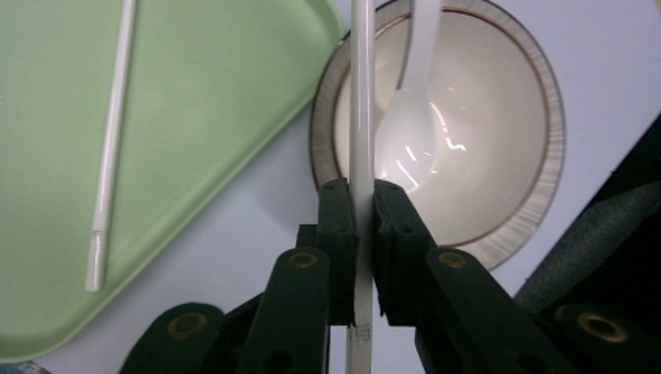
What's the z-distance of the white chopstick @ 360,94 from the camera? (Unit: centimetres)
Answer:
9.1 centimetres
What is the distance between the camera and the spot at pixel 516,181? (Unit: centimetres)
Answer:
18.2 centimetres
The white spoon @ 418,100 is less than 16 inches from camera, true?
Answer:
yes
